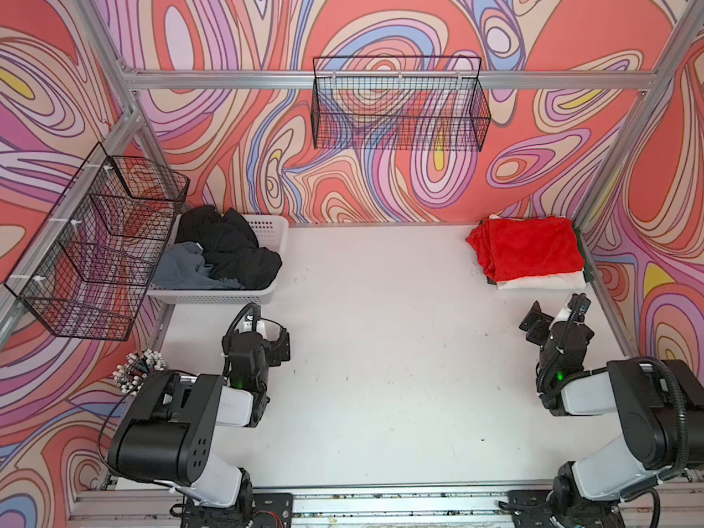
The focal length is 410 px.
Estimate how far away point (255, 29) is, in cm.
87.3
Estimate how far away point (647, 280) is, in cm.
99.9
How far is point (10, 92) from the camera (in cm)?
64.7
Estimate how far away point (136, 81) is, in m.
0.913
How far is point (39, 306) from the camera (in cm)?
63.3
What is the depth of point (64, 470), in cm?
74.2
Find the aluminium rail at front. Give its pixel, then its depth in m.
(98, 518), 0.755 m
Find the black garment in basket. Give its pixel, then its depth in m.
(229, 244), 1.068 m
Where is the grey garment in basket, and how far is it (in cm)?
(182, 266), 101.4 cm
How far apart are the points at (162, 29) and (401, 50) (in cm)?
51.7
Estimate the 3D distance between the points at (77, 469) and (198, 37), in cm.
90.9
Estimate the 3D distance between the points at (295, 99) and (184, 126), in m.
0.297
